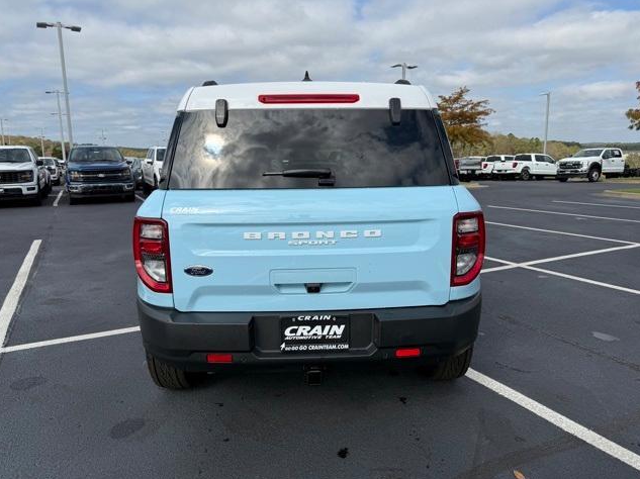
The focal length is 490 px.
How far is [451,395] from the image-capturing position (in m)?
3.33

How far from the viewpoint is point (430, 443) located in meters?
2.79

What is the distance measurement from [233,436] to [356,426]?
734 millimetres

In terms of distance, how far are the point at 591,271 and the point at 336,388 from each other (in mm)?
4997

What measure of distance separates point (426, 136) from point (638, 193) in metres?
20.4

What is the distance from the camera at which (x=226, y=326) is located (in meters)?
2.59

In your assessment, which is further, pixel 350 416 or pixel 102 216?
pixel 102 216

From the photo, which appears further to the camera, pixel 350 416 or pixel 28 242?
pixel 28 242

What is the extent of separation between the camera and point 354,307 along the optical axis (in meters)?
2.67

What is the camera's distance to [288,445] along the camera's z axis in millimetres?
2789

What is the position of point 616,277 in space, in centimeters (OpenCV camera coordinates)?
(389, 50, 647)

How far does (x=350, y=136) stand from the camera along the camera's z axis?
282cm

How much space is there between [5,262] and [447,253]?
7413 millimetres

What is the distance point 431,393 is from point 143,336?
1916 millimetres

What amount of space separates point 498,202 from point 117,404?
637 inches

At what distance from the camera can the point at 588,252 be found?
817cm

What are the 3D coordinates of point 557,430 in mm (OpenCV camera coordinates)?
(1403, 1131, 2910)

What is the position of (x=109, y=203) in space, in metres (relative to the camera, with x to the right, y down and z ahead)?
(-7.22, -1.23, 16.96)

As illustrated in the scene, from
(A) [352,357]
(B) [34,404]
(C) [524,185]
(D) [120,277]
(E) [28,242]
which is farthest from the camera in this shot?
(C) [524,185]

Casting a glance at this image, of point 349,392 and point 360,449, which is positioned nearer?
point 360,449

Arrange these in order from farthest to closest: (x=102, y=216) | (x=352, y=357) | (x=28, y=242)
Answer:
(x=102, y=216) → (x=28, y=242) → (x=352, y=357)

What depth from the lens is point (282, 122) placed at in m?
2.84

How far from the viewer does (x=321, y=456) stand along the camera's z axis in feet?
8.82
